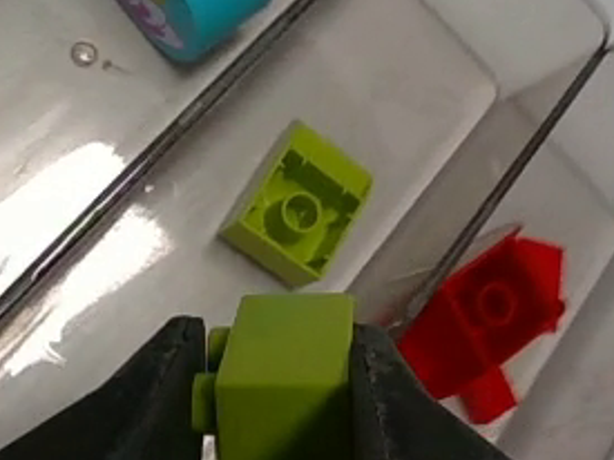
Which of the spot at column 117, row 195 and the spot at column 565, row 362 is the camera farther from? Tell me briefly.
Looks like the spot at column 565, row 362.
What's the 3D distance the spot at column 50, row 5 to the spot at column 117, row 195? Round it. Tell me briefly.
Around 6 centimetres.
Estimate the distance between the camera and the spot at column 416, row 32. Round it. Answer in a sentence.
The spot at column 416, row 32 sits about 33 centimetres away.
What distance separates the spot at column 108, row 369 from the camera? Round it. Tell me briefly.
27 centimetres, roughly.
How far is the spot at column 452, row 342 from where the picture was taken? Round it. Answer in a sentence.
It's 27 centimetres away.
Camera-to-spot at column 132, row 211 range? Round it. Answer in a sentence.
That's 28 centimetres.
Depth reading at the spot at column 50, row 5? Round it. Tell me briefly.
About 28 centimetres.
